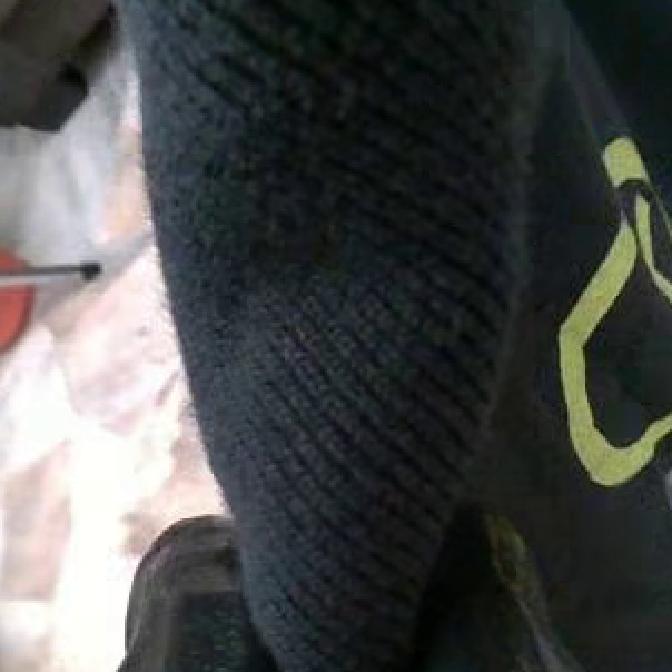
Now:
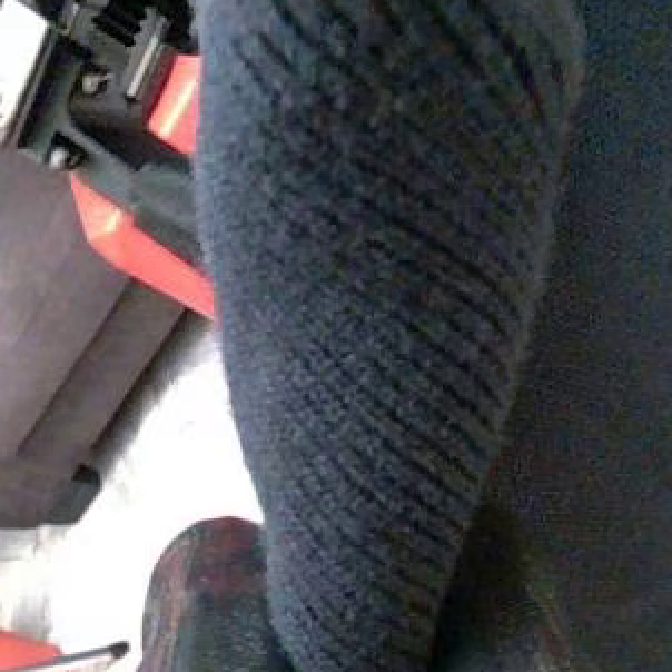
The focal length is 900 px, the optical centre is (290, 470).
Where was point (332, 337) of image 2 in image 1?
moved
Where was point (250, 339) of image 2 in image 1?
moved
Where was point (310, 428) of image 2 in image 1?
moved
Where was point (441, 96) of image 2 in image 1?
on the gripper
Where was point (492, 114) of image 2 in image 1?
on the gripper
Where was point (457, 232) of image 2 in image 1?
on the gripper
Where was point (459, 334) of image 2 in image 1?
on the gripper
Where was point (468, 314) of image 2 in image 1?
on the gripper
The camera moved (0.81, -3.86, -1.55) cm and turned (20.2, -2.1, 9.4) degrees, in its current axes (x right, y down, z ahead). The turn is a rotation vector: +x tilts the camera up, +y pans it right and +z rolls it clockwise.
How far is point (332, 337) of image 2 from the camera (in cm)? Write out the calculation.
In image 1: it moved, so can't triangulate
Depth: about 5.6 cm
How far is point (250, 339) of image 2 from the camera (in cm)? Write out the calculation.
In image 1: it moved, so can't triangulate
Depth: about 5.9 cm
